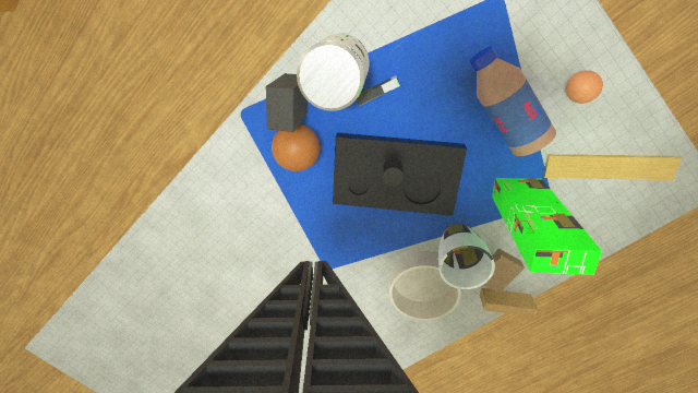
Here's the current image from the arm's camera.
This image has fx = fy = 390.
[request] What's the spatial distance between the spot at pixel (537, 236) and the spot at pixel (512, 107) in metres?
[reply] roughly 0.155m
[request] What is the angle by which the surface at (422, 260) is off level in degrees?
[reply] roughly 90°
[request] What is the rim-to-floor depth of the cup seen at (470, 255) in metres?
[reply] roughly 0.081m
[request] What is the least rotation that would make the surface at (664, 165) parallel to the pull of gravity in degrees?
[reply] roughly 90°
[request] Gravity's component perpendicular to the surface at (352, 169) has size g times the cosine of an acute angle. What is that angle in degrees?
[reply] roughly 0°
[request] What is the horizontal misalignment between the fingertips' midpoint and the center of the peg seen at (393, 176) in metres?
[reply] roughly 0.119m
